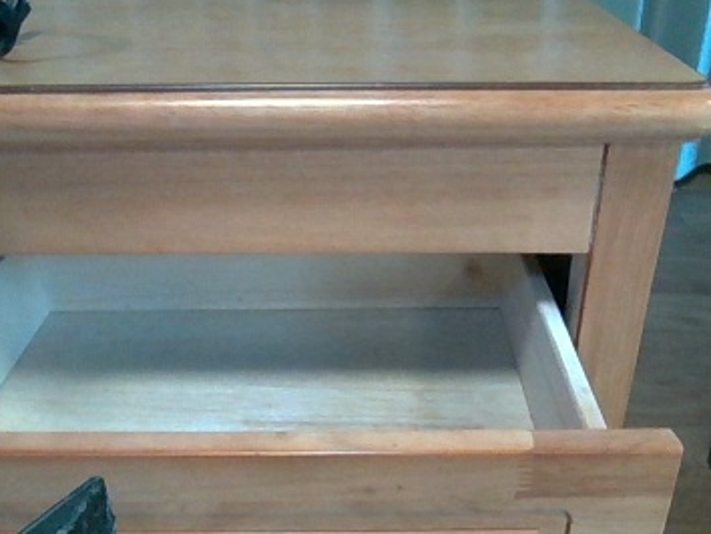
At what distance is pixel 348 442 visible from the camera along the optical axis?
0.967 feet

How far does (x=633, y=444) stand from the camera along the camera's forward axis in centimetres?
29.2

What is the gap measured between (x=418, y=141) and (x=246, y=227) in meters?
0.100

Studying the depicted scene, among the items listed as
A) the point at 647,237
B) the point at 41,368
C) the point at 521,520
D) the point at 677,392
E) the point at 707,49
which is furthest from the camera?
the point at 707,49

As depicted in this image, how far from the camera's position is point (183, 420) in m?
0.475

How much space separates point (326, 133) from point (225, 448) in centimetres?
16.1

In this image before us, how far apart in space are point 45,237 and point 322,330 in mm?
207

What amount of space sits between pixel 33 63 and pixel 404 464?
0.291m

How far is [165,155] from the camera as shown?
398mm

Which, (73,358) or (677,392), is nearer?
(73,358)

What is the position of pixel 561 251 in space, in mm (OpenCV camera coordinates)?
(109, -8, 426)

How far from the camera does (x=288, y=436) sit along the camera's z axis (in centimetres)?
29.9

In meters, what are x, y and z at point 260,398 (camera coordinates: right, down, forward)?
(-0.059, 0.082, 0.493)

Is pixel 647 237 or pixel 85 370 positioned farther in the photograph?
pixel 85 370

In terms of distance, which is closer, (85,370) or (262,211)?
(262,211)

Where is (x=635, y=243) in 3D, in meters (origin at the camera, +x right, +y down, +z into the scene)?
(0.148, -0.012, 0.423)

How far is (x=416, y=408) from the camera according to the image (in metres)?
0.483

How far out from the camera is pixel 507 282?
21.76 inches

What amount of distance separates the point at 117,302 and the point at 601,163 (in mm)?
357

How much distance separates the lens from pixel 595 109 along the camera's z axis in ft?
1.238

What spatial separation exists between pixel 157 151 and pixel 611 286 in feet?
0.815

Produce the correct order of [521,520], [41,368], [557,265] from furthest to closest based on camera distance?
[41,368], [557,265], [521,520]

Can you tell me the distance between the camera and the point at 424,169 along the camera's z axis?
0.402 metres
